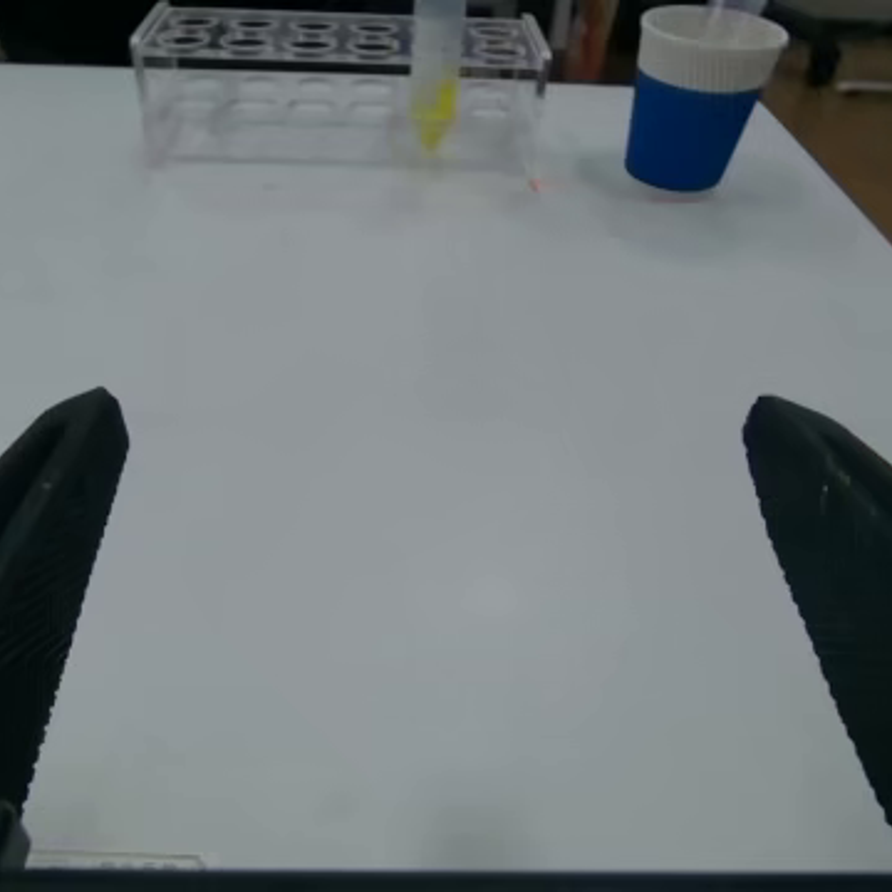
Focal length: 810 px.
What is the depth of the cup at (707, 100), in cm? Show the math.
Actual span ≈ 6.3 cm
Edge pixels: (636, 92), (752, 106)
Span in pixels = sqrt((752 - 636)^2 + (106 - 92)^2) = 117 px
Depth = focal length * actual span / span in pixels = 810 * 6.3 / 117 = 43.6 cm
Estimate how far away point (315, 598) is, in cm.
27.0
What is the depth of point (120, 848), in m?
0.21
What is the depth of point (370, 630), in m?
0.26
